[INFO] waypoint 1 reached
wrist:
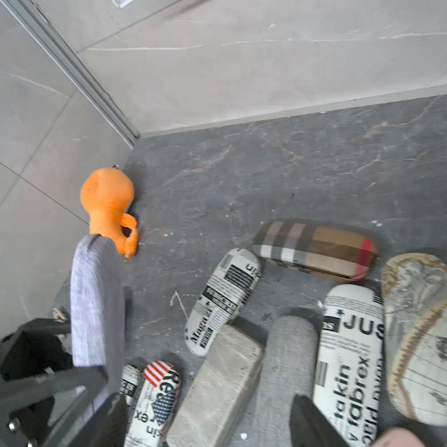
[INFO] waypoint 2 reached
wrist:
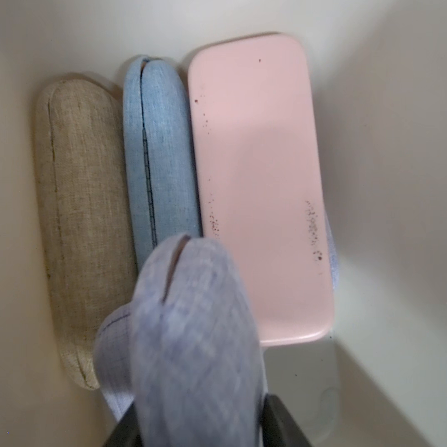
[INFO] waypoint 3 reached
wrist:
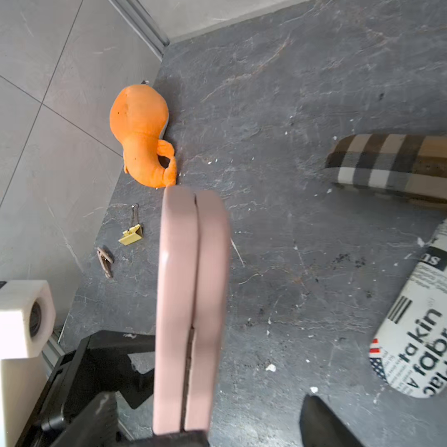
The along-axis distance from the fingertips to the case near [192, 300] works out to 31 millimeters.
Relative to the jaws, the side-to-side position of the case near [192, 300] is 9 millimeters to the left.
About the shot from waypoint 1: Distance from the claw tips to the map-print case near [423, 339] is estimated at 267 millimeters.
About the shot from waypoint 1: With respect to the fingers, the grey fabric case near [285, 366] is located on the right.
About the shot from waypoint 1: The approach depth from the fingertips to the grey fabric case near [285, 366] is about 168 millimeters.
